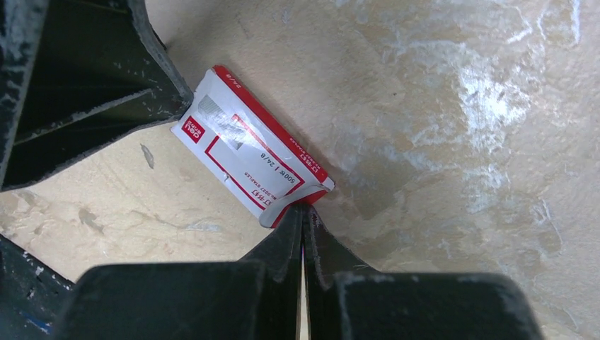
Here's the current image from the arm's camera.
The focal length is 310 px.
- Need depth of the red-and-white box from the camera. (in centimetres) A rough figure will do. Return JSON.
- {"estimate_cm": 14}
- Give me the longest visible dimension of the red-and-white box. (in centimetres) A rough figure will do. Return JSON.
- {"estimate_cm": 7}
